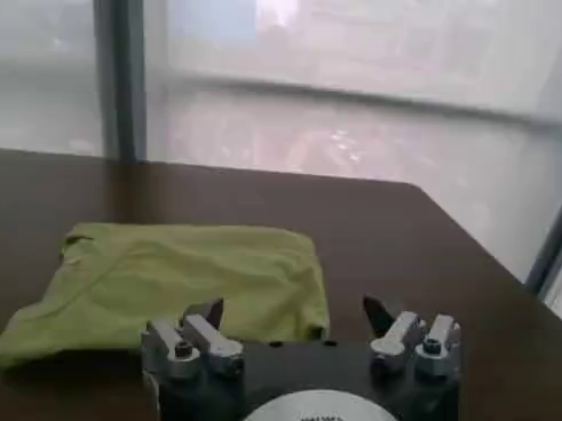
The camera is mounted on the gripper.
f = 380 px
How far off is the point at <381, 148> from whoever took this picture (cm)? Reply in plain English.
Judging by eye, the point at <381, 148> is 102.2 cm from the camera.

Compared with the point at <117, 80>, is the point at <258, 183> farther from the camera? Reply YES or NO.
NO

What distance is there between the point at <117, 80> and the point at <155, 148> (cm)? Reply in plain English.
The distance separating the point at <117, 80> and the point at <155, 148> is roughly 17.4 cm.

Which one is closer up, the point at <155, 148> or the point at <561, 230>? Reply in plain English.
For the point at <155, 148> versus the point at <561, 230>, closer to the camera is the point at <155, 148>.

